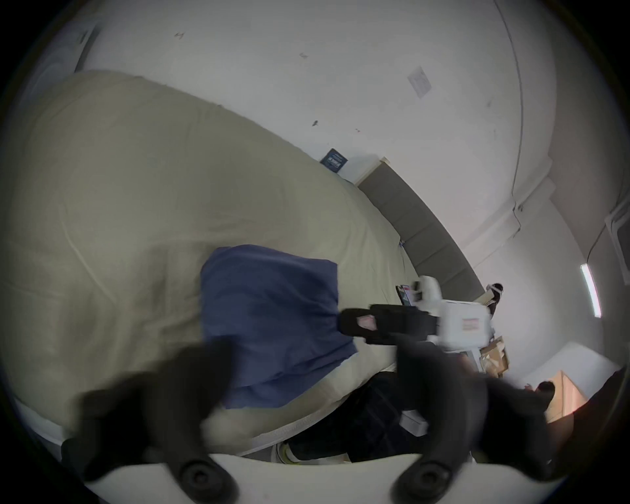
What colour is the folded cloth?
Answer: The folded cloth is dark blue.
What's the camera's distance to the grey headboard at pixel (x=419, y=234)?
Answer: 96.8 cm
Compute the depth of the spot at pixel (x=311, y=395) in camera coordinates.
Answer: 20.9 cm
What's the z-distance of the spot at pixel (x=355, y=196) from the camera?
Answer: 108.7 cm
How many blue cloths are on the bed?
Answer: One.
Range to the spot at pixel (x=271, y=116)?
Answer: 85.5 cm
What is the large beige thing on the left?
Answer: A bed with a beige sheet.
